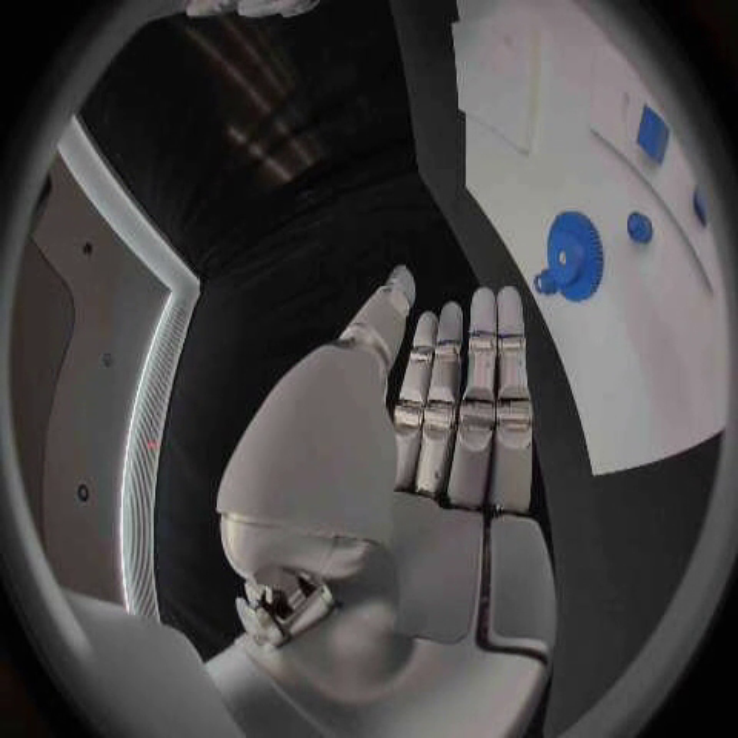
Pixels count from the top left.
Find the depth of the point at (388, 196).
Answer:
0.947 metres
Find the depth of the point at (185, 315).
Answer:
1.234 metres
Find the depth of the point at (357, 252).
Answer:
0.881 metres
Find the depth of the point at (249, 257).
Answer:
1.169 metres
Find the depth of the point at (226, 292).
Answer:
1.150 metres
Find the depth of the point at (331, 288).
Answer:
0.866 metres
